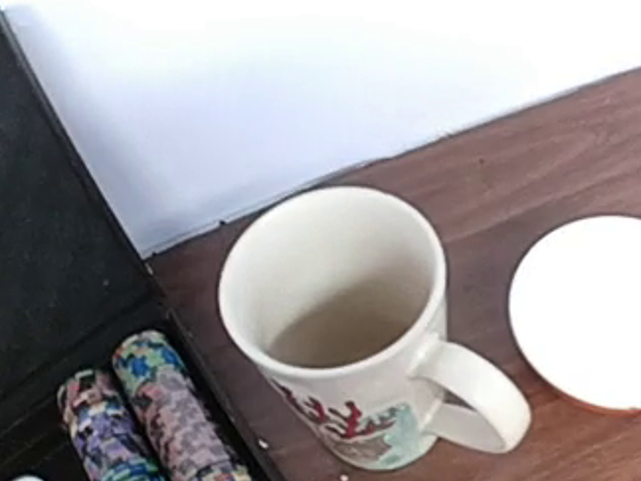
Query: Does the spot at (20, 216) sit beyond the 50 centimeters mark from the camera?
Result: no
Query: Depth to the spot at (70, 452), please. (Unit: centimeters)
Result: 39.2
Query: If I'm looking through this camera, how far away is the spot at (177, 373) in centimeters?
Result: 37.5
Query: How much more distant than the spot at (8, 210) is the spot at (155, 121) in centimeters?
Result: 6.8
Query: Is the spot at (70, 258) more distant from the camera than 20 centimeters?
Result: yes
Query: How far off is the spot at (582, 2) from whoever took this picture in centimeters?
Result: 45.4
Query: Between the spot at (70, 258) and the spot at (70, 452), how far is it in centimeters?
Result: 12.1
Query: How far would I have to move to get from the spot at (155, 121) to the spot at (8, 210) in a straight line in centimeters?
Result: 11.5
